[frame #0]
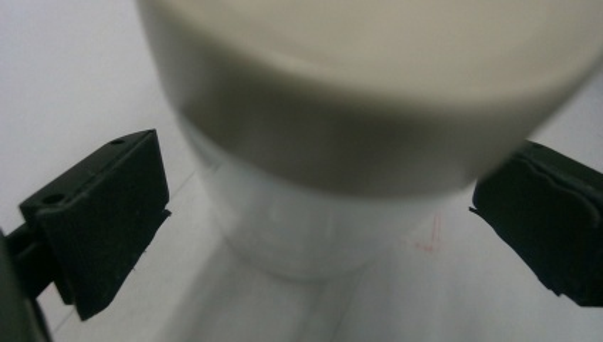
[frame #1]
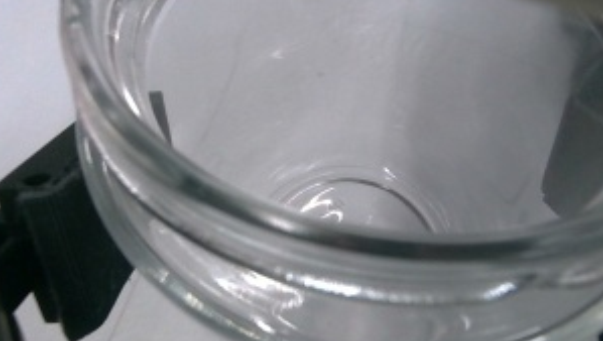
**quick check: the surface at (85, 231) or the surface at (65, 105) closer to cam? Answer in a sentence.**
Comparing the surface at (85, 231) and the surface at (65, 105), the smaller distance from the camera belongs to the surface at (85, 231).

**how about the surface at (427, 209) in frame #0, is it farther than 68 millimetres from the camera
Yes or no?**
Yes

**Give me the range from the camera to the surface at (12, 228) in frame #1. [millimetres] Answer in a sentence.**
The surface at (12, 228) in frame #1 has a depth from the camera of 75 millimetres.

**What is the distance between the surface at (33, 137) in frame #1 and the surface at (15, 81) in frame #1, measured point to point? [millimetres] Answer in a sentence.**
The segment joining the surface at (33, 137) in frame #1 and the surface at (15, 81) in frame #1 has a length of 39 millimetres.

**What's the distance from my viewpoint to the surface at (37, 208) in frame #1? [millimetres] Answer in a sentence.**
The depth of the surface at (37, 208) in frame #1 is 72 millimetres.

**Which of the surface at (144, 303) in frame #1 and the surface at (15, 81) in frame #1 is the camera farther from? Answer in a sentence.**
Between the surface at (144, 303) in frame #1 and the surface at (15, 81) in frame #1, the more distant from the lens is the surface at (15, 81) in frame #1.

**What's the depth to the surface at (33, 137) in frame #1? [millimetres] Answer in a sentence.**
Relative to the camera, the surface at (33, 137) in frame #1 sits at a depth of 221 millimetres.

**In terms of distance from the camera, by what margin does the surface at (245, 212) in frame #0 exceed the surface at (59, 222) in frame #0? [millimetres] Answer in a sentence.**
From the camera, the surface at (245, 212) in frame #0 is more distant than the surface at (59, 222) in frame #0 by 85 millimetres.

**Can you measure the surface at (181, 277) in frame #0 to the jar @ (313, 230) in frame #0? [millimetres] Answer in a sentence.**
The surface at (181, 277) in frame #0 and the jar @ (313, 230) in frame #0 are 58 millimetres apart.

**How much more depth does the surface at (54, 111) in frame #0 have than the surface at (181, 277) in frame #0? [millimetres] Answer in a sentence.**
The extra depth of the surface at (54, 111) in frame #0 over the surface at (181, 277) in frame #0 is 33 millimetres.

